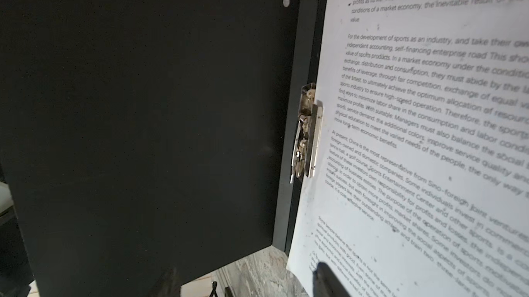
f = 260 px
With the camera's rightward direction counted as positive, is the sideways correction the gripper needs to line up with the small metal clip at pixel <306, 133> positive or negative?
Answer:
positive
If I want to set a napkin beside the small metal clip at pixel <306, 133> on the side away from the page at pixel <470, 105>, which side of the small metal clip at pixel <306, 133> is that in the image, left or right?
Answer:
left
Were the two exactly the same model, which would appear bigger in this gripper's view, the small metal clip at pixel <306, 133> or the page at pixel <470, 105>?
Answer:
the page
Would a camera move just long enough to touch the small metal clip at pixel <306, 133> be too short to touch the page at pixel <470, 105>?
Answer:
no
